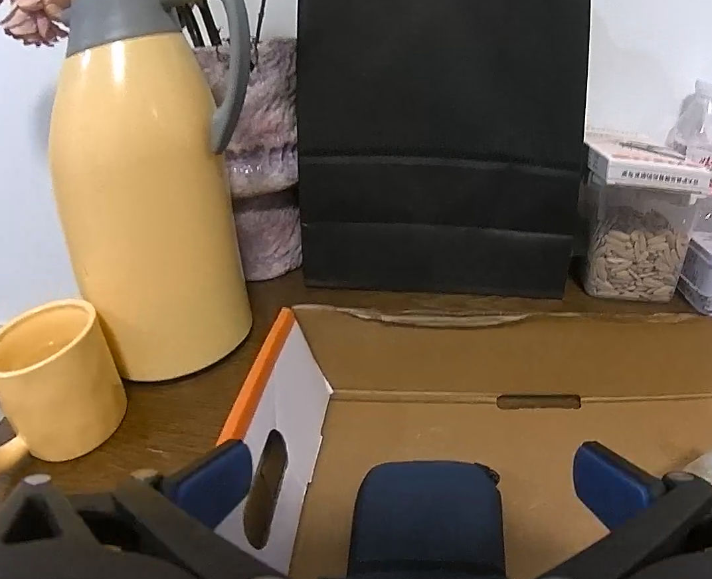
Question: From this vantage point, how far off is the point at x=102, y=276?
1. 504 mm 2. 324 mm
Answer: 2. 324 mm

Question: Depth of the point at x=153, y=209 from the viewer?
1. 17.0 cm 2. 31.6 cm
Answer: 2. 31.6 cm

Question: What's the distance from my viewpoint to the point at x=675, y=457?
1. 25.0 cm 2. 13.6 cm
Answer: 1. 25.0 cm

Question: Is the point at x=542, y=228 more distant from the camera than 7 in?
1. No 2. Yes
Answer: 2. Yes

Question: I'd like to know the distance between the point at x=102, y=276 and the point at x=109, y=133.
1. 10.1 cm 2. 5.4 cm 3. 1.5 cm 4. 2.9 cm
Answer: 1. 10.1 cm

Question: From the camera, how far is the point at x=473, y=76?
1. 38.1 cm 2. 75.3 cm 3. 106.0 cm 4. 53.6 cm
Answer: 1. 38.1 cm

